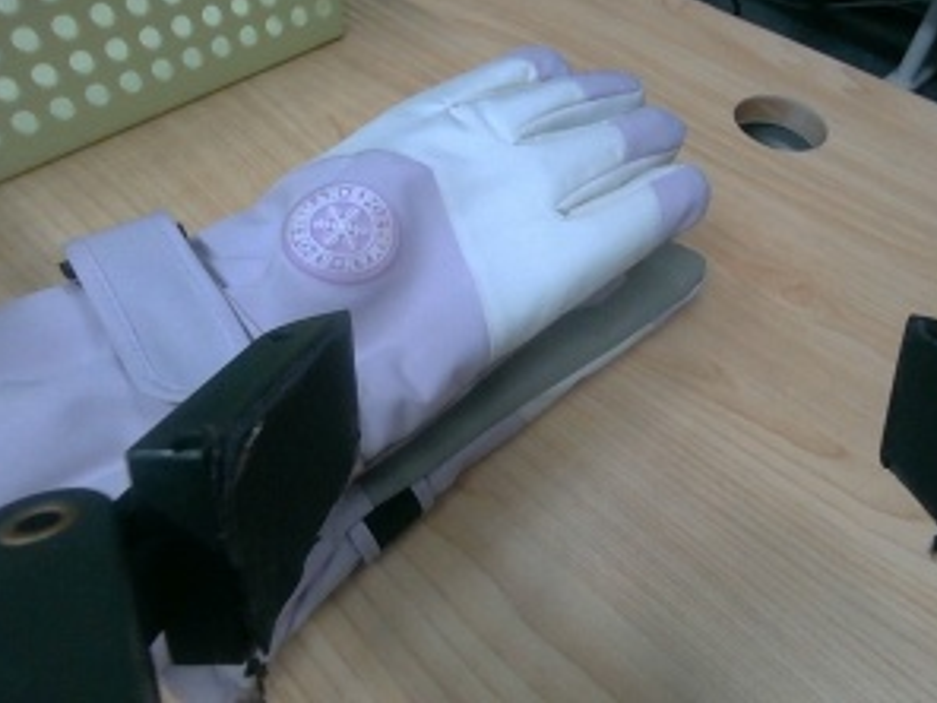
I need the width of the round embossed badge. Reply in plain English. I'd put it at 2.8 centimeters.
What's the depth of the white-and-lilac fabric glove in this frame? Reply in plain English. 20.0 centimeters or so.
